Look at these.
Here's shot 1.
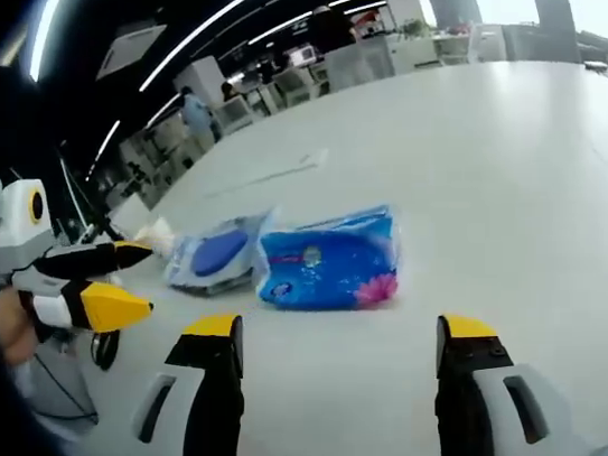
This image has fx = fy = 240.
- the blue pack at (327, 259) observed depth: 218 mm
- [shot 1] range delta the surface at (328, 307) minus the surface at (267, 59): -2609 mm
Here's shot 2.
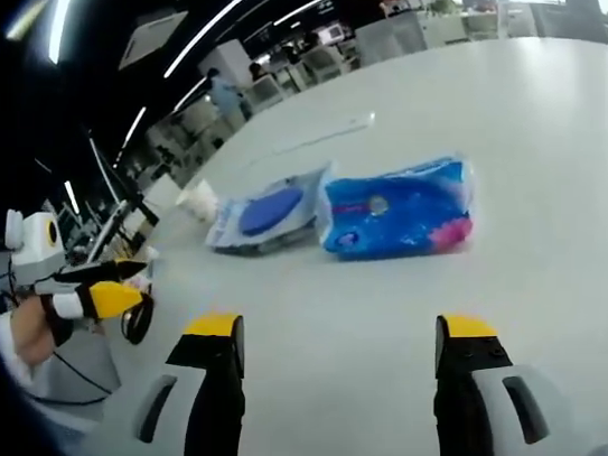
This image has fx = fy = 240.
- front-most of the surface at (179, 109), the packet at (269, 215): the packet at (269, 215)
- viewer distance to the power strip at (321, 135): 432 mm
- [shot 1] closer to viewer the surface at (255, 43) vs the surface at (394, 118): the surface at (394, 118)
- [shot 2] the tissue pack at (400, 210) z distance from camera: 196 mm
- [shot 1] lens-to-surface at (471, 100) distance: 344 mm
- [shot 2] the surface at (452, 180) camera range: 159 mm
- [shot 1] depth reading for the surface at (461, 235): 176 mm
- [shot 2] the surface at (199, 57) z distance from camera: 3585 mm
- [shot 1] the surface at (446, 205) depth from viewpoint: 208 mm
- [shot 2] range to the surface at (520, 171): 149 mm
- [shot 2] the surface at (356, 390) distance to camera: 127 mm
